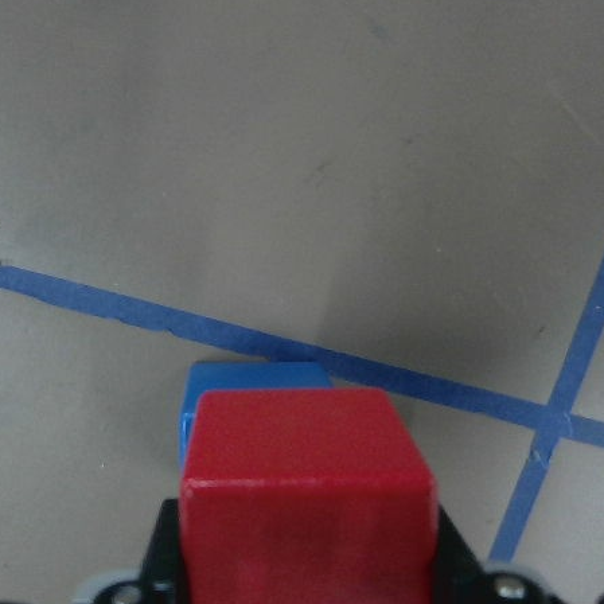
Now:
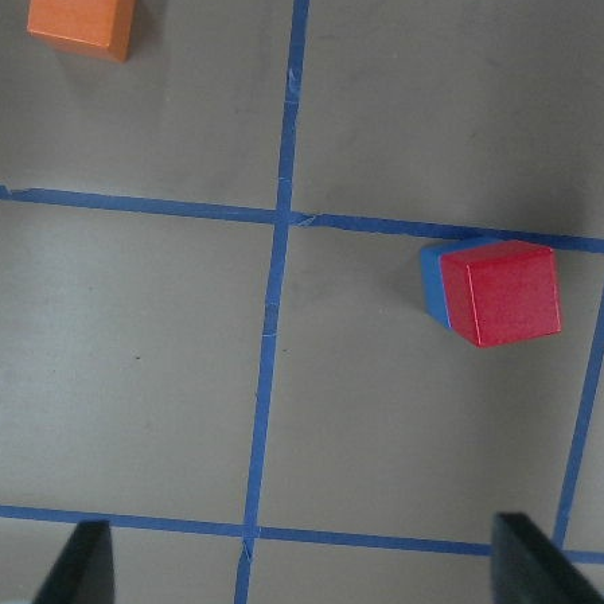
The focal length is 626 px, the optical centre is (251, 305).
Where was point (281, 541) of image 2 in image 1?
out of view
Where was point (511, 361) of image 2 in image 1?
hidden
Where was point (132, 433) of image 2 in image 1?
out of view
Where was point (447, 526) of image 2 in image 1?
out of view
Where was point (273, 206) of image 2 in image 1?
out of view
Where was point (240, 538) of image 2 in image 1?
out of view
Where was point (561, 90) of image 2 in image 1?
[500, 113]
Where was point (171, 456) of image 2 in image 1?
out of view
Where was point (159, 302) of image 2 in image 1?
out of view
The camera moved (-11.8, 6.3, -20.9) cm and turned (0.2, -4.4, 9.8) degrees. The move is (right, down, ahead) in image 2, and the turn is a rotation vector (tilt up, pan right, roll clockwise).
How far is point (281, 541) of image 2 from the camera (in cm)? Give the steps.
In image 1: out of view, so can't triangulate
Estimated depth ≈ 48.0 cm
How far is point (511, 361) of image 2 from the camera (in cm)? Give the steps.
In image 1: hidden, so can't triangulate
Estimated depth ≈ 45.4 cm
